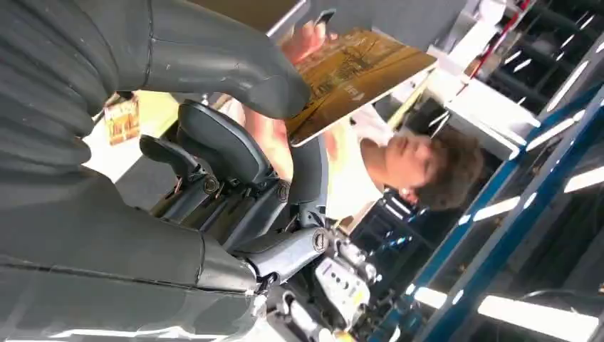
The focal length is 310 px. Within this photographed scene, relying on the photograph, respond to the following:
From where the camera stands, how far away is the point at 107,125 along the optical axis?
1.657 feet

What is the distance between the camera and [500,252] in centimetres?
371.9

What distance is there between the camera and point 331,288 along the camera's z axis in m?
1.86

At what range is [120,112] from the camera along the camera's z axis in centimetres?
51.0

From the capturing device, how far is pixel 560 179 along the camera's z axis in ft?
12.66

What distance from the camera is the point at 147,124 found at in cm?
57.9

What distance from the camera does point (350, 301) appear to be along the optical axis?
1848 mm

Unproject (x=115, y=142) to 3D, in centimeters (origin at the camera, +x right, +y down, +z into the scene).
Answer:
(-33.3, -5.5, 54.5)

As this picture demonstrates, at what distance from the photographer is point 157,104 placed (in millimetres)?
561

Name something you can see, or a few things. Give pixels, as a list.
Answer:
- card (354,75)

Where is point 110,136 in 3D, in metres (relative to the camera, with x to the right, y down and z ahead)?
(-0.330, -0.063, 0.526)
